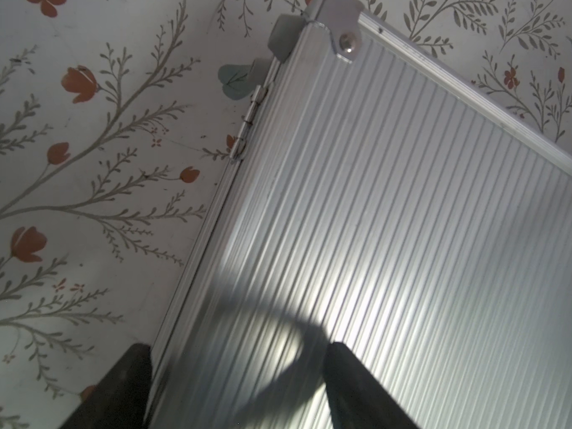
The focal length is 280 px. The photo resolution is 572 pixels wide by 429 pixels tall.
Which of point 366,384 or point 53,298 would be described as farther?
point 53,298

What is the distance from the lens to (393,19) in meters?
0.180

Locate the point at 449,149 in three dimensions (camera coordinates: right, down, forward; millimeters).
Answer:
(59, -23, 112)

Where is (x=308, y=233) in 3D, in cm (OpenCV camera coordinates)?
(0.6, 0.5, 9.2)

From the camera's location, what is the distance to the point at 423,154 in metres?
0.108

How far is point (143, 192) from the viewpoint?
0.135m

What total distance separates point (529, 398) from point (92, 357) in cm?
19.1

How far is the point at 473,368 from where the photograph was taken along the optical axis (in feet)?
0.399

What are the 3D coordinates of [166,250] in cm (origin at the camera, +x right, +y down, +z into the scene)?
(-6.3, 1.7, 14.1)

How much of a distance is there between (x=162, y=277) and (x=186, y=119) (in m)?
0.078

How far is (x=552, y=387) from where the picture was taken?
13.3 centimetres

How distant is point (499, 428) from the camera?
12.6 cm

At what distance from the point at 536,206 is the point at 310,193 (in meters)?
0.097

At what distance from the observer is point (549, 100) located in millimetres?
229

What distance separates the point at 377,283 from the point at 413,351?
1.12 inches

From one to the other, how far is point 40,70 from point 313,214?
0.465 ft

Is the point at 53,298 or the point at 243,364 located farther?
the point at 53,298

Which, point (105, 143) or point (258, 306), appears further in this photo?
point (105, 143)

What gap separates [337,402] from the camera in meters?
0.095

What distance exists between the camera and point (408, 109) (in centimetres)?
10.5

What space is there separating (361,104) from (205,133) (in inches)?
3.25
